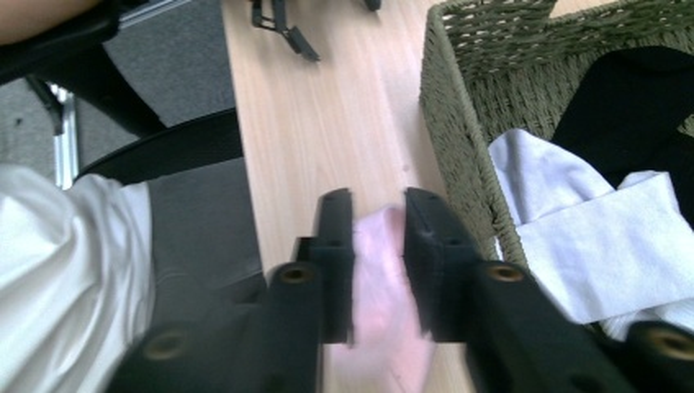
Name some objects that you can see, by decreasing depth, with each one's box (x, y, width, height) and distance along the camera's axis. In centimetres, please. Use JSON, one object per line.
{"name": "black cloth", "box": [147, 159, 118, 169], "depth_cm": 43.8}
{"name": "black office chair", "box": [0, 0, 242, 183], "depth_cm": 41.0}
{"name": "white cloth", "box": [0, 165, 154, 228], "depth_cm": 31.6}
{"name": "green wicker basket", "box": [421, 0, 273, 265], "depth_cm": 30.7}
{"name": "black cloth", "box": [552, 46, 142, 180], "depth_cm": 28.2}
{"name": "white cloth", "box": [489, 129, 205, 208], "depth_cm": 24.4}

